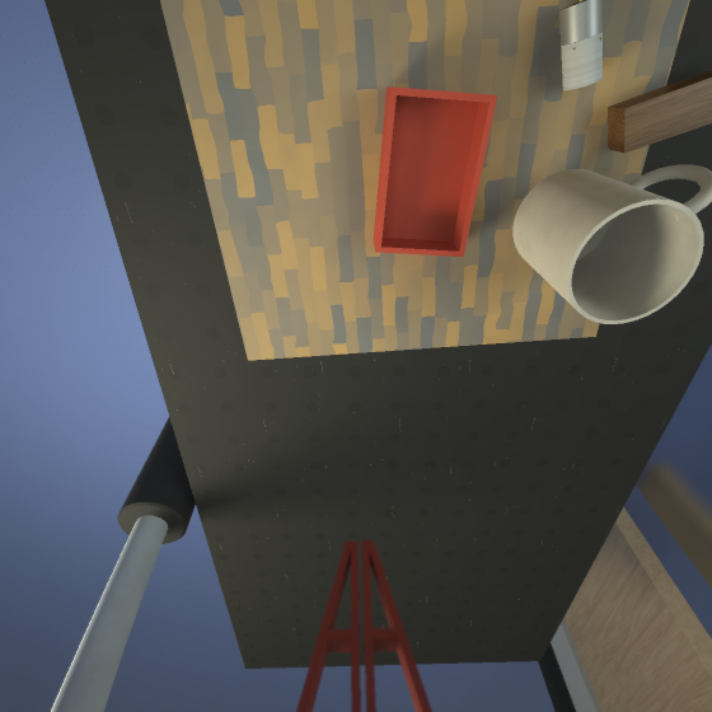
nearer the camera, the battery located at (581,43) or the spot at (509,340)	battery located at (581,43)
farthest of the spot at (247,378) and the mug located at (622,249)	spot at (247,378)
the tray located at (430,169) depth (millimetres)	354
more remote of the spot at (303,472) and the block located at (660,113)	spot at (303,472)
